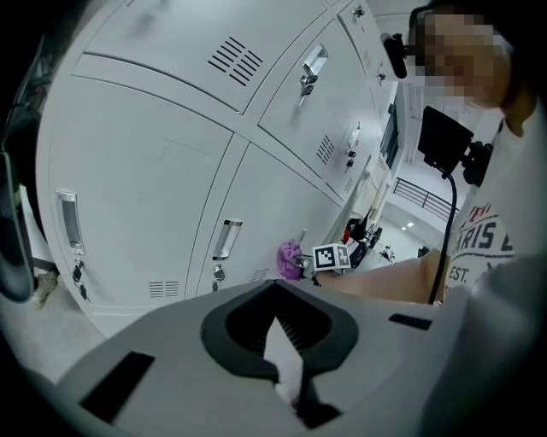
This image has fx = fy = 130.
> Which has the larger distance to the camera, the spot at <174, 223> or the spot at <292, 259>?
the spot at <292, 259>
> Which object, the spot at <216, 267> or the spot at <261, 114>, has more distance to the camera?
the spot at <216, 267>
> How far does the spot at <193, 125> lie from the point of view of this shot? No need to be exact. Say it as you would aloud.
thirteen centimetres
